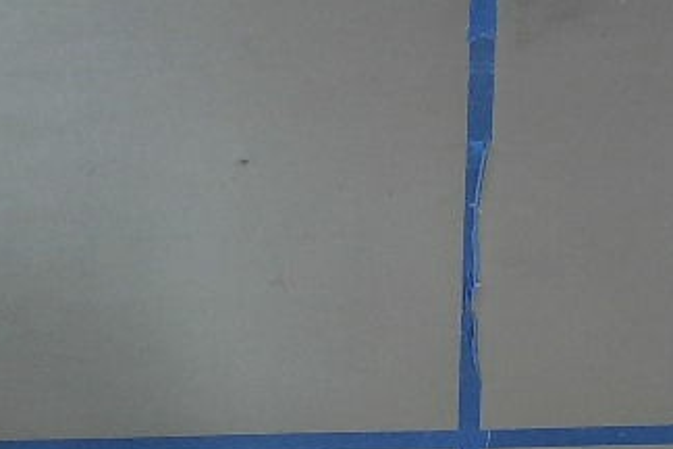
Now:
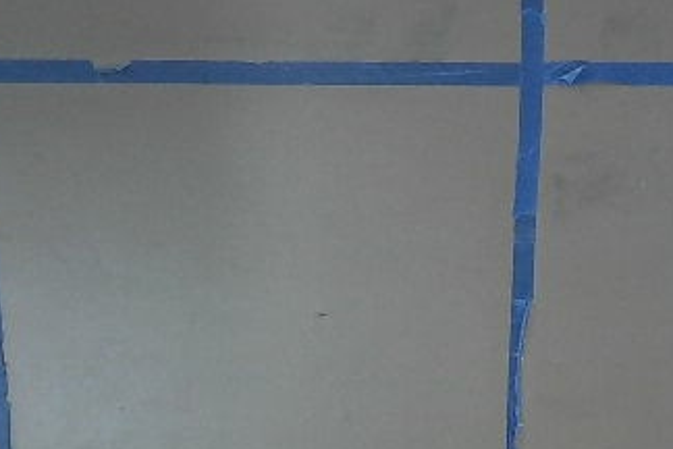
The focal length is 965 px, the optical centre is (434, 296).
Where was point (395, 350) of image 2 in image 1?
[332, 201]
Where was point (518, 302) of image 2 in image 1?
[474, 144]
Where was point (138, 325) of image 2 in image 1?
[26, 176]
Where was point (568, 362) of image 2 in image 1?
[532, 213]
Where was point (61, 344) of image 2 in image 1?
out of view
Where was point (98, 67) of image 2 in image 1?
out of view
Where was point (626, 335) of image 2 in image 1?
[599, 181]
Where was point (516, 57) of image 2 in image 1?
out of view
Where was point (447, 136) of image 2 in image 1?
out of view
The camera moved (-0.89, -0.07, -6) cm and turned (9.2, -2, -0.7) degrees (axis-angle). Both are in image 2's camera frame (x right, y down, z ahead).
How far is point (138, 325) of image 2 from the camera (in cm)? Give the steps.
Match in image 1: (26, 176)
Lens distortion: small
With the camera's turn undone = (26, 176) rotated by (-9.2, 2, 0.7) degrees = (69, 328)
Disparity in x = 69 − 138 = -69 px
Pixels from centre = 69 − 434 = -365 px
Depth = (focal length × move right − pixels from centre × move ahead) ÷ disparity = (965 × (-0.89) − (-365) × (-6)) ÷ (-69) = (-858.85 − 2190) ÷ (-69) = -3048.85 ÷ (-69) = 44.2 cm
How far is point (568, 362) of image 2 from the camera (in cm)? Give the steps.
Match in image 1: (532, 213)
Lens distortion: small
With the camera's turn undone = (532, 213) rotated by (-9.2, 2, 0.7) degrees = (566, 370)
Disparity in y = 370 − 362 = 8 px, too small to triangulate
Estimated depth ≈ 45.2 cm
